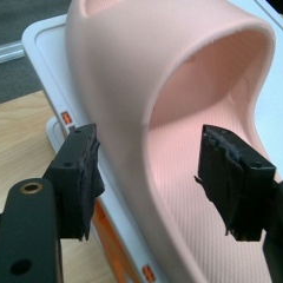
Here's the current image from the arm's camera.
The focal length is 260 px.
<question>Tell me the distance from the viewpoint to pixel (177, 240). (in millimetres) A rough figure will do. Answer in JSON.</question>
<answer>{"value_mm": 133}</answer>
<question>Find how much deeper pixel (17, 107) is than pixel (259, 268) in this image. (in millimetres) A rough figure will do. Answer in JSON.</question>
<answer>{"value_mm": 194}</answer>
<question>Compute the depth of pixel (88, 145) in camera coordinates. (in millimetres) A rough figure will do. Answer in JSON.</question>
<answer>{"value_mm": 92}</answer>
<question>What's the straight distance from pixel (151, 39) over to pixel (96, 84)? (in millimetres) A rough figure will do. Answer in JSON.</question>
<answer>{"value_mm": 44}</answer>
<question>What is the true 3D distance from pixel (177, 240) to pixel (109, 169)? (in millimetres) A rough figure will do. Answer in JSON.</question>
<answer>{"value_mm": 59}</answer>
